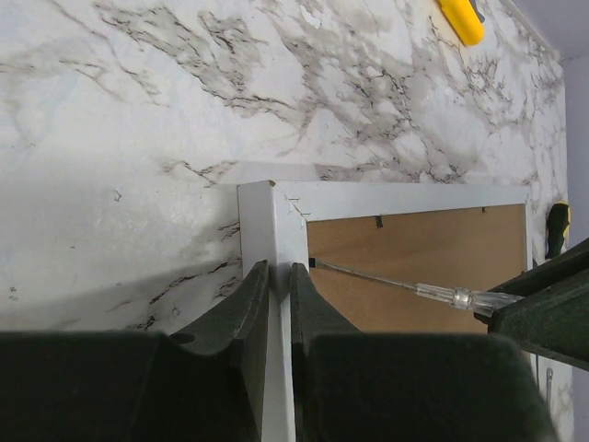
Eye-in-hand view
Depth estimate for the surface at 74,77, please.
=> Approx. 12.1 cm
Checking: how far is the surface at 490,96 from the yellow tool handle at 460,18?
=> Approx. 10.0 cm
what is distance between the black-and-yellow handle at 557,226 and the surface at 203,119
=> Approx. 52.7 cm
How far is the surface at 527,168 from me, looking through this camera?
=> Approx. 45.5 cm
